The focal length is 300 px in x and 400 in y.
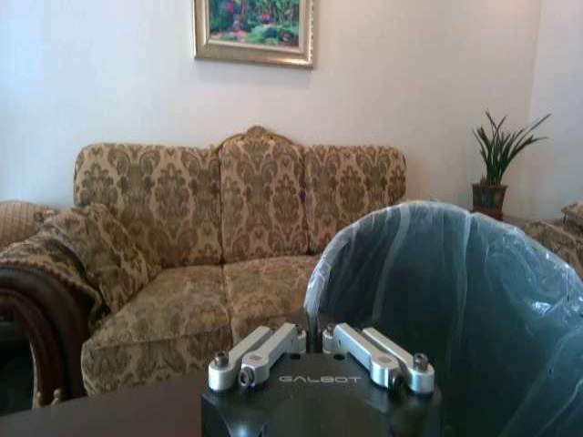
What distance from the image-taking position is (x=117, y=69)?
1793mm

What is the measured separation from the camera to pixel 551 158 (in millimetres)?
2845

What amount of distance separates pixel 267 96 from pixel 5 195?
1613mm

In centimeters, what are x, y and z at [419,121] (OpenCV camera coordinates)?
(103.0, -61.1, 245.1)

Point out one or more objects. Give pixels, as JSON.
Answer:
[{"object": "bin", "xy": [455, 300]}]

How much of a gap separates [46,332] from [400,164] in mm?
2008

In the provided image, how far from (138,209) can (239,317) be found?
802 millimetres

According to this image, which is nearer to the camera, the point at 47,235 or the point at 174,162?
the point at 47,235

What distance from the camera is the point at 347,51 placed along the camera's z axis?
86.85 inches

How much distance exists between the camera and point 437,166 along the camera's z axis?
255.1 cm

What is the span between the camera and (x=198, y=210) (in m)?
1.70

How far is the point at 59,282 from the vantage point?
106.7cm

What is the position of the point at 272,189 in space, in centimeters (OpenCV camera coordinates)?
(-13.9, -14.0, 183.7)

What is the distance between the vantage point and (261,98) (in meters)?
2.07

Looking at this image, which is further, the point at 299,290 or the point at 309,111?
the point at 309,111

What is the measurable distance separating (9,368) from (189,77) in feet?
4.68

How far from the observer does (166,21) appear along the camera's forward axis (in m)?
1.84

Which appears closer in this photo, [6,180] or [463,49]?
[6,180]
